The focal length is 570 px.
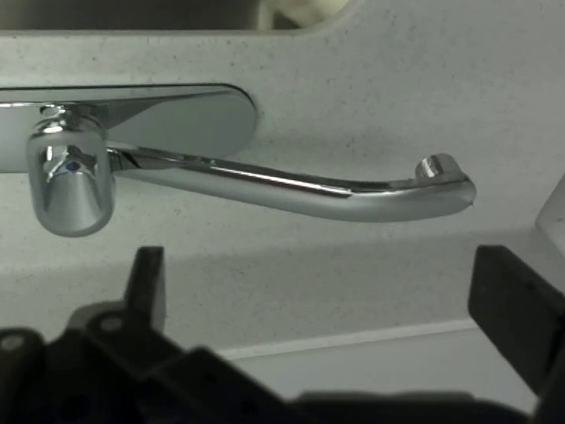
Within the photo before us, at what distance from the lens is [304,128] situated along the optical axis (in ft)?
1.412

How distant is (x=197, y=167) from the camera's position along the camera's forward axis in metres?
0.323

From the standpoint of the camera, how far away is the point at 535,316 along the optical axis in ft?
0.454

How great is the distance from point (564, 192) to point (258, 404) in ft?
1.841

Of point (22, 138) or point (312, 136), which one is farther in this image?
point (312, 136)

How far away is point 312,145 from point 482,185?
181 mm

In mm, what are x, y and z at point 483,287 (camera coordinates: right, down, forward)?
(53, 20, 163)

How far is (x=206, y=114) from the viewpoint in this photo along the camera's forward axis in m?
0.386

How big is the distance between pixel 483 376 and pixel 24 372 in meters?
0.466

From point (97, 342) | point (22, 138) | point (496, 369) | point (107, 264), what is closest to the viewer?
point (97, 342)

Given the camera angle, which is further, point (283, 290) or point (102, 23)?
point (283, 290)

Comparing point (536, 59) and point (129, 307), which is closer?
point (129, 307)

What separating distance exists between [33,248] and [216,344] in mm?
162

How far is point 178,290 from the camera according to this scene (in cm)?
46.2

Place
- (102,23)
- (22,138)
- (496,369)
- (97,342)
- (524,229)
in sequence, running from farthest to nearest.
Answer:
1. (524,229)
2. (496,369)
3. (102,23)
4. (22,138)
5. (97,342)

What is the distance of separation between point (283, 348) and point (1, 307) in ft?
0.729

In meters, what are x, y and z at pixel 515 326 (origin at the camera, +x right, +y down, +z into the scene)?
(0.055, 0.027, 0.147)

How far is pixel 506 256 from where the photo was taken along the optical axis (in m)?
0.155

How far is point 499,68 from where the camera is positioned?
1.468ft

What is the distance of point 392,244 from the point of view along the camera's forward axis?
1.789ft

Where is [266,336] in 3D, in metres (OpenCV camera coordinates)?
(-0.014, 0.097, 0.454)

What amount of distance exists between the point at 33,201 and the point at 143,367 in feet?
0.678

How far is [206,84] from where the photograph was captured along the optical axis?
379 mm
